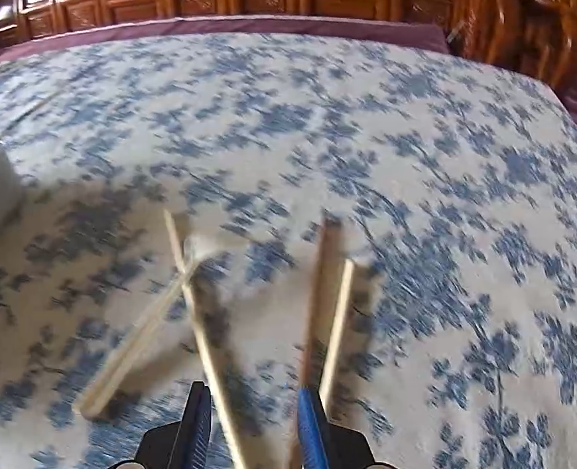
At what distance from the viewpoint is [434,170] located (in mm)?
321

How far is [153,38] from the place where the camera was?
2.037 feet

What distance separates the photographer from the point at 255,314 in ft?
0.719

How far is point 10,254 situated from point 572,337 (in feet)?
1.292

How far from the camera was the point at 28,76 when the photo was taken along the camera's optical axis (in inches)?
22.29

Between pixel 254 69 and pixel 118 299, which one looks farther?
pixel 254 69

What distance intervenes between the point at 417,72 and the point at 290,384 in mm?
441

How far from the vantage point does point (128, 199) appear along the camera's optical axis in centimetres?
29.5

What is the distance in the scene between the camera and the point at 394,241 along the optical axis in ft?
0.852

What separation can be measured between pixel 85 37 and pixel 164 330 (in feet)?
4.309

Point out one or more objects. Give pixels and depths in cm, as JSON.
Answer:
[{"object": "chopsticks", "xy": [331, 357], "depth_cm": 19.7}]

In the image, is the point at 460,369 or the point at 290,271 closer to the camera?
the point at 460,369

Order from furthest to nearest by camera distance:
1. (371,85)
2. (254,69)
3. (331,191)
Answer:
(254,69) → (371,85) → (331,191)

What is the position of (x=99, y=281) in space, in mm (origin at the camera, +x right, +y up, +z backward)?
(-119, -27, -236)

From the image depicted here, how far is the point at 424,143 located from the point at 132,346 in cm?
29.2

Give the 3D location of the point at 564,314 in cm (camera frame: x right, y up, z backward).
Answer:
(18.1, -4.4, -21.8)

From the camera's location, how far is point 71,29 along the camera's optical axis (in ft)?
4.170

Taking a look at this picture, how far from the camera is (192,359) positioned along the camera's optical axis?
19.8cm
